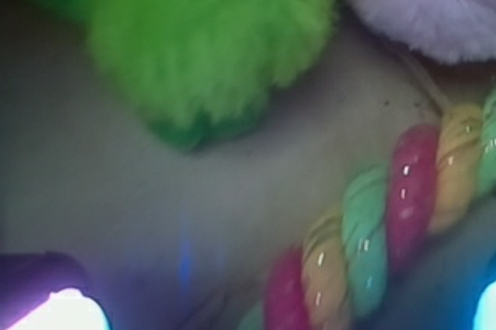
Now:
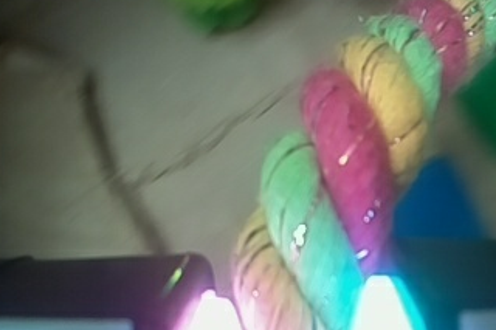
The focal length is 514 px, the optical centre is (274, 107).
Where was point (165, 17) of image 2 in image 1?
[111, 123]
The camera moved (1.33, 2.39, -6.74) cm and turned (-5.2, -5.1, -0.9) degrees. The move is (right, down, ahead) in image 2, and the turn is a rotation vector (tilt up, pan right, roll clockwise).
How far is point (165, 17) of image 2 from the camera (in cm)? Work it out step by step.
Match in image 1: (111, 123)
Lens distortion: small
With the camera's turn undone = (111, 123) rotated by (5.2, 5.1, 0.9) degrees = (160, 74)
Disparity in y = 74 - 17 = 57 px
Pixels from centre = 74 - 107 = -33 px
Depth = (focal length * move down - pixels from centre * move ahead) / disparity = (514 * 2.39 - (-33) * (-6.74)) / 57 = (1228.46 - 222.42) / 57 = 1006.04 / 57 = 17.6 cm
